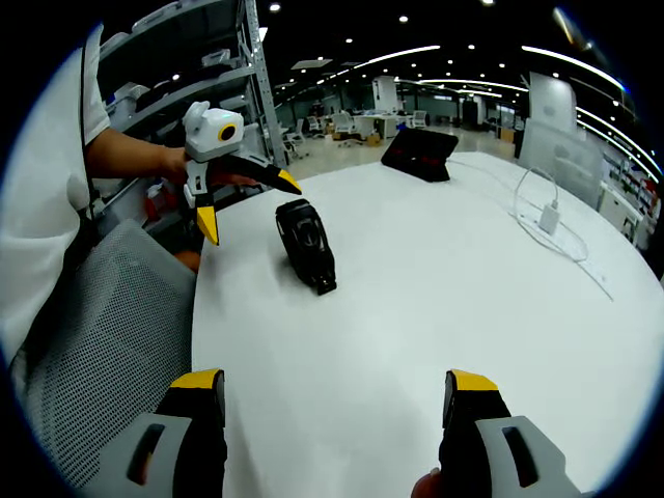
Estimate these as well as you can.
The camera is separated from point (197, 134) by 8.1 in.
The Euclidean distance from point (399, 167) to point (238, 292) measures 20.0 in.
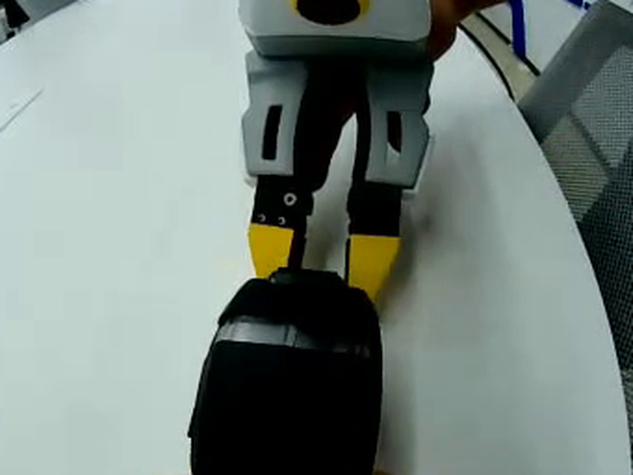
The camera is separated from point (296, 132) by 6.9 in.
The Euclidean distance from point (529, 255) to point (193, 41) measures 18.9 in.
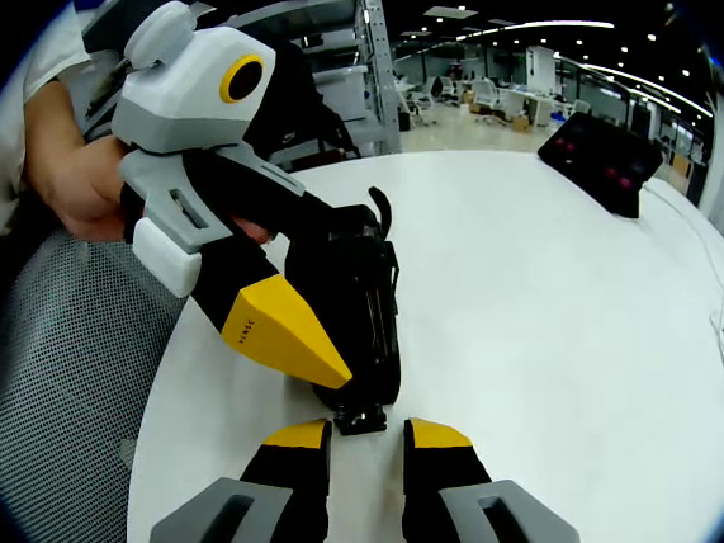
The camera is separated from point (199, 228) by 3.4 in.
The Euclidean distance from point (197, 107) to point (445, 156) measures 17.3 in.
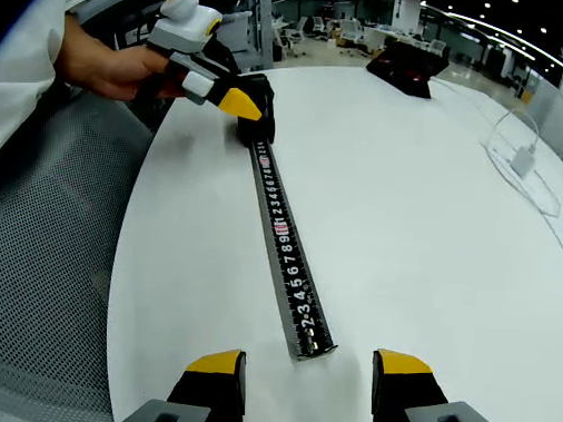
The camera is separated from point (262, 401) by 4.5 in.
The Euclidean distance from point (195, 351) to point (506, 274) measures 11.4 in.
